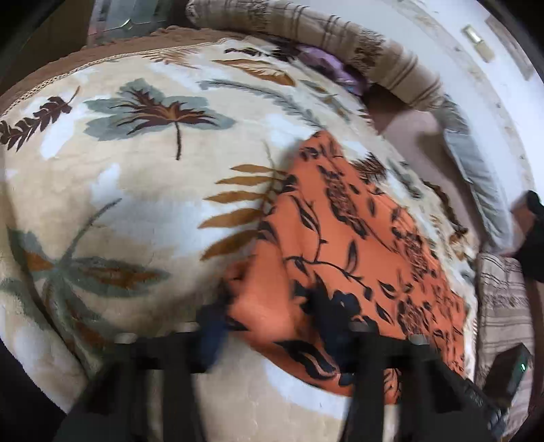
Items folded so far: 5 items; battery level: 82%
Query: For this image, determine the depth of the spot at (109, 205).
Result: 11.0 cm
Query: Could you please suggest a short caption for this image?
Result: Bold prints meet on a rumpled spread of cloth.
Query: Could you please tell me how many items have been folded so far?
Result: 5 items
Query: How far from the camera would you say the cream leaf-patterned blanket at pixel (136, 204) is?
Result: 12.1 cm
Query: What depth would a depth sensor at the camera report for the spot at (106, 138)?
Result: 12.5 cm
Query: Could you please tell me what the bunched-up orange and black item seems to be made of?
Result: Patterned fabric
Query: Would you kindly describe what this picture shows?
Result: A crumpled orange cloth with a dark floral print lies on cream fabric decorated with leaves and palm trees, with blurred dark gripper parts in the foreground.
